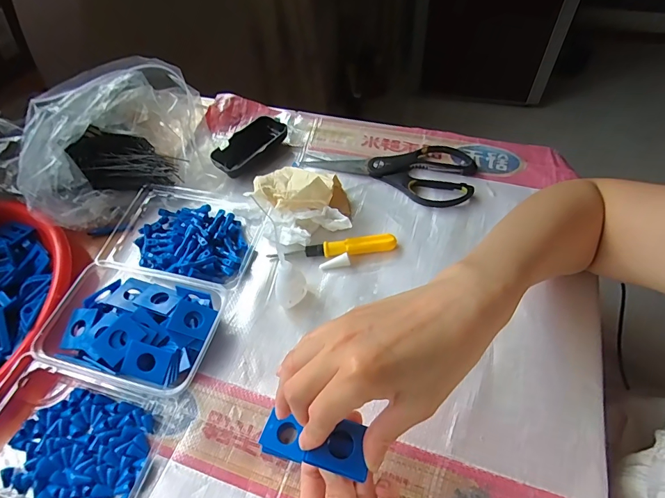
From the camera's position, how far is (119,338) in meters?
0.372

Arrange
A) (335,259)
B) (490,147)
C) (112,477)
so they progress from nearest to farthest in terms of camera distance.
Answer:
(112,477), (335,259), (490,147)

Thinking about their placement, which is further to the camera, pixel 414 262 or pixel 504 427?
pixel 414 262

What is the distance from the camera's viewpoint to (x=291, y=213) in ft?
1.475

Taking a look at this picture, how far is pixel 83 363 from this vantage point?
363mm

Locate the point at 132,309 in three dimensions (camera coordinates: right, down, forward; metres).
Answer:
(-0.197, 0.060, 0.384)

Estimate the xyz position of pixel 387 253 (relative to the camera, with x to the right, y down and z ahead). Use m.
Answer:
(0.063, 0.005, 0.441)

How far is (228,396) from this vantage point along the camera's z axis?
36.7 cm

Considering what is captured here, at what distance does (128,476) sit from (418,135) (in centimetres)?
51.1

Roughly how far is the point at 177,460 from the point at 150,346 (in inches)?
4.04

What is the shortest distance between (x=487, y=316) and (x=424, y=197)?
274mm

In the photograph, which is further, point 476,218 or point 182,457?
point 476,218

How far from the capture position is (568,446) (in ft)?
1.054

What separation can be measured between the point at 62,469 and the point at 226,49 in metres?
1.275

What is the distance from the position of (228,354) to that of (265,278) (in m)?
0.089

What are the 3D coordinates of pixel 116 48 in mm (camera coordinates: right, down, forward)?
(-659, -612, 1188)

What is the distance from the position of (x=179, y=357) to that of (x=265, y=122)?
0.344 m

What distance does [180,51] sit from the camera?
1.263 m

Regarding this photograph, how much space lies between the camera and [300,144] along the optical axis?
1.825ft

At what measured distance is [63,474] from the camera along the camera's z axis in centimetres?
33.5

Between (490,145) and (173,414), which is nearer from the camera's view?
(173,414)

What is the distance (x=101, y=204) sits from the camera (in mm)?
490

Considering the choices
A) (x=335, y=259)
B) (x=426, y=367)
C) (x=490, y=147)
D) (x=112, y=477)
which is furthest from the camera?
(x=490, y=147)
